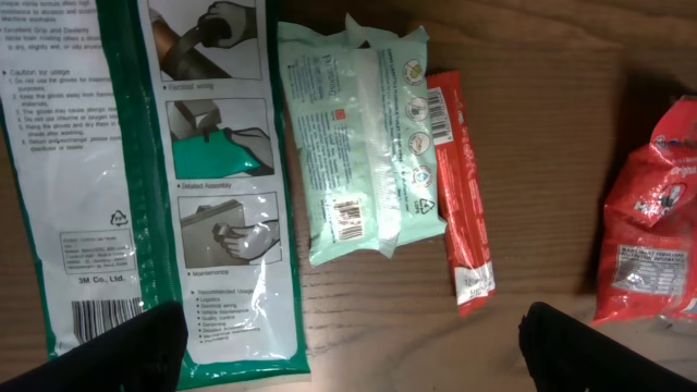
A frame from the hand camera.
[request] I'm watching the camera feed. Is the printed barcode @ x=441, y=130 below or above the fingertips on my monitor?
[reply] above
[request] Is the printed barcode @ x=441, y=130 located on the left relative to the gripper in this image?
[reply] nope
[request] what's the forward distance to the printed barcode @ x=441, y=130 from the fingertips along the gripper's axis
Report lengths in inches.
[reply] about 5.1 in
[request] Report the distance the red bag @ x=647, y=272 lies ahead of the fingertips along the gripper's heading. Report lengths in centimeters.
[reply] about 11.9 cm
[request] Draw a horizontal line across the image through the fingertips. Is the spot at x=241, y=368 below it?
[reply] yep
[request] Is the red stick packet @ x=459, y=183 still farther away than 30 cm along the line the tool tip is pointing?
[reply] nope
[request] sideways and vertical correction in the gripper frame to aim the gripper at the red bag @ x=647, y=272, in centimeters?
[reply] right by 20.0 cm, down by 7.8 cm
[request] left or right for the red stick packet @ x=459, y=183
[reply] right
